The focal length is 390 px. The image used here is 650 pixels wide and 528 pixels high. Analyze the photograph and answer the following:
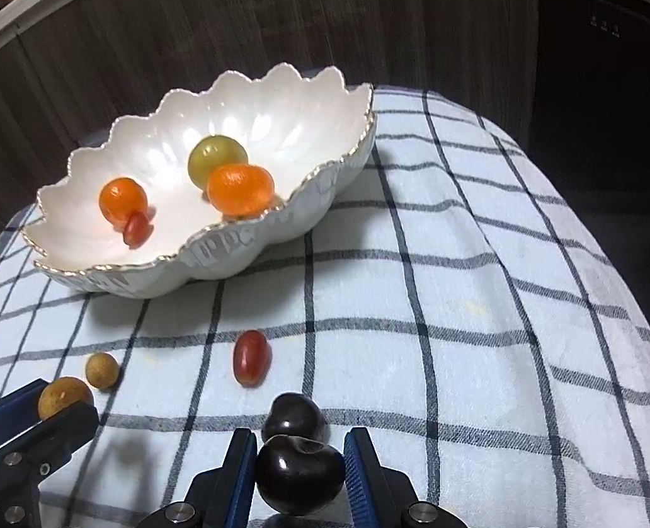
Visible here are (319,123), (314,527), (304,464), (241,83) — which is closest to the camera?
(304,464)

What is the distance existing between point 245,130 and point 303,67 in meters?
0.396

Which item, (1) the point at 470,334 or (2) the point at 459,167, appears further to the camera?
(2) the point at 459,167

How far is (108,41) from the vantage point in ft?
1.899

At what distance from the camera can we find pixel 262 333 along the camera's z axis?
0.212 metres

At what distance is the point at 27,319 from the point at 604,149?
0.772 m

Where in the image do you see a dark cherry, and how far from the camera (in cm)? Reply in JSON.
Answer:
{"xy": [299, 474], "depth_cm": 9.7}

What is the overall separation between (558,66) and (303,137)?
54.1 centimetres

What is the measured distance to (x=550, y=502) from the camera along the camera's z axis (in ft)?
0.368

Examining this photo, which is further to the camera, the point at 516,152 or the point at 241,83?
the point at 241,83

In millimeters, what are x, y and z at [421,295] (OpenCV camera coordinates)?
(53, 16, 209)

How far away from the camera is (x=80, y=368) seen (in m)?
0.215

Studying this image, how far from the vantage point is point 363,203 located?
276 mm

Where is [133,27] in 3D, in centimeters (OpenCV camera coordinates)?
(-33.9, -46.6, 56.9)

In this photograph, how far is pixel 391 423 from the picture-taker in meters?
0.162

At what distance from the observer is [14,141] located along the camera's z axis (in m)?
0.675

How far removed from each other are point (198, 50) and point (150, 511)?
0.731 metres

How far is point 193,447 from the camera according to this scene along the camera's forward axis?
0.550 ft
